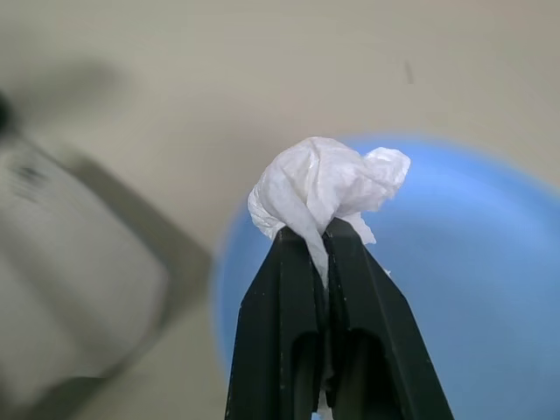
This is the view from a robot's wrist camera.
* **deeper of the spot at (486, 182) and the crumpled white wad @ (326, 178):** spot at (486, 182)
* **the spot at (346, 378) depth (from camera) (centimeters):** 6
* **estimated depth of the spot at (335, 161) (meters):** 0.09
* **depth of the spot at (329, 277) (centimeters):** 7
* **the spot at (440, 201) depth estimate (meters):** 0.20
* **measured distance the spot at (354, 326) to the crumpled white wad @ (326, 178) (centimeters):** 4
